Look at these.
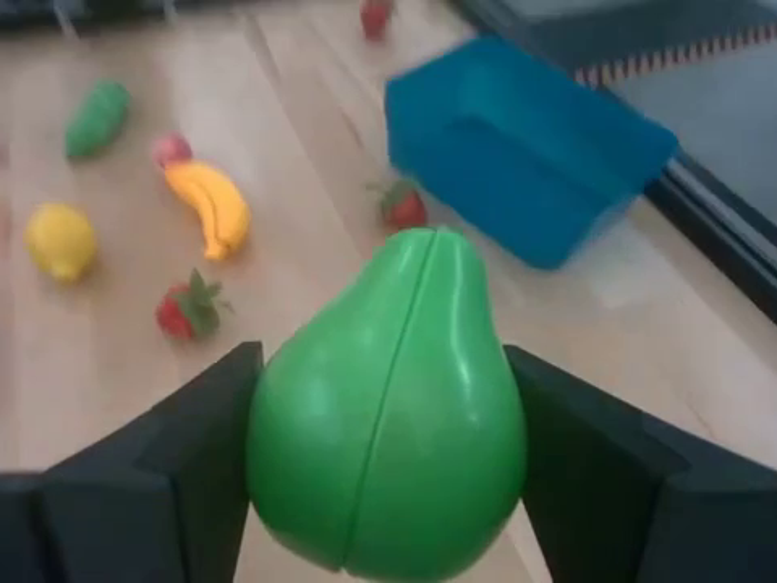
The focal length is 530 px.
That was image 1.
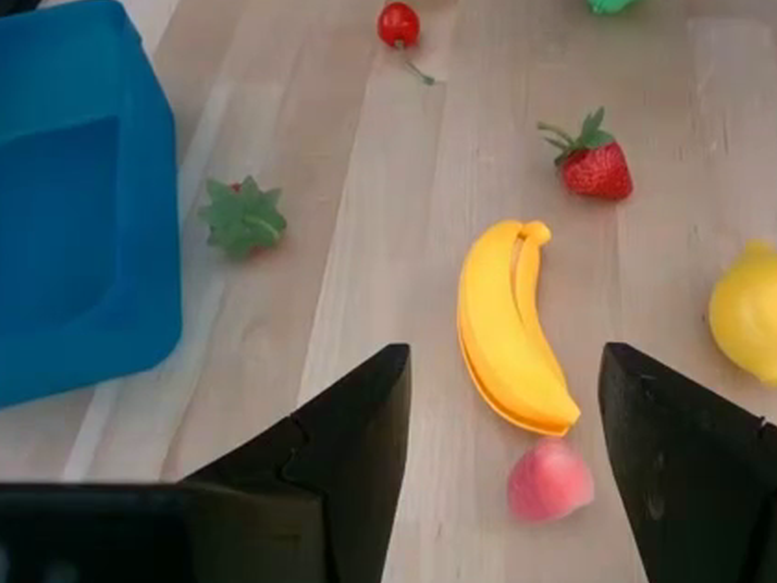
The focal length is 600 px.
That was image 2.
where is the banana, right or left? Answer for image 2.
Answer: Right.
